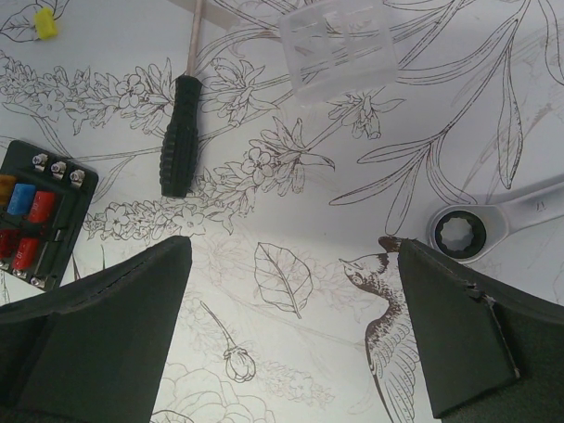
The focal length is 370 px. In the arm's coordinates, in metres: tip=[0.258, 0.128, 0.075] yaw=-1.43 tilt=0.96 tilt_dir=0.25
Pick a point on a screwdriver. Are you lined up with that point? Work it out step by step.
Screwdriver: pixel (180, 140)
Spot straight below the gripper: (309, 240)
Error right in the image ≈ -0.073 m
Error up in the image ≈ 0.059 m
Image right, in the arm's axes = (cos(yaw), sin(yaw)) = (cos(-1.43), sin(-1.43)) = (0.140, -0.990)
Image up, in the arm's axes = (-sin(yaw), cos(yaw)) = (0.990, 0.140)
Move = error right · image right + error up · image up = -0.073 · (0.140, -0.990) + 0.059 · (0.990, 0.140) = (0.048, 0.081) m
Goal = tip + move = (0.258, 0.128) + (0.048, 0.081) = (0.306, 0.209) m
Length of the move = √(0.048² + 0.081²) = 0.094 m
Lined up (within 0.02 m)? 0.094 ≥ 0.02, so no
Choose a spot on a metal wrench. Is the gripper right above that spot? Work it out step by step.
Metal wrench: pixel (493, 223)
Spot straight below the gripper: (309, 240)
Error right in the image ≈ 0.100 m
Error up in the image ≈ 0.009 m
Image right, in the arm's axes = (cos(yaw), sin(yaw)) = (cos(-1.43), sin(-1.43)) = (0.140, -0.990)
Image up, in the arm's axes = (-sin(yaw), cos(yaw)) = (0.990, 0.140)
Move = error right · image right + error up · image up = 0.100 · (0.140, -0.990) + 0.009 · (0.990, 0.140) = (0.023, -0.098) m
Goal = tip + move = (0.258, 0.128) + (0.023, -0.098) = (0.281, 0.030) m
Length of the move = √(0.023² + (-0.098)²) = 0.101 m
Lined up (within 0.02 m)? 0.101 ≥ 0.02, so no
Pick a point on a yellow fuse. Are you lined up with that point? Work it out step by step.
Yellow fuse: pixel (44, 21)
Spot straight below the gripper: (309, 240)
Error right in the image ≈ -0.182 m
Error up in the image ≈ 0.150 m
Image right, in the arm's axes = (cos(yaw), sin(yaw)) = (cos(-1.43), sin(-1.43)) = (0.140, -0.990)
Image up, in the arm's axes = (-sin(yaw), cos(yaw)) = (0.990, 0.140)
Move = error right · image right + error up · image up = -0.182 · (0.140, -0.990) + 0.150 · (0.990, 0.140) = (0.123, 0.201) m
Goal = tip + move = (0.258, 0.128) + (0.123, 0.201) = (0.381, 0.329) m
Length of the move = √(0.123² + 0.201²) = 0.236 m
Lined up (within 0.02 m)? 0.236 ≥ 0.02, so no
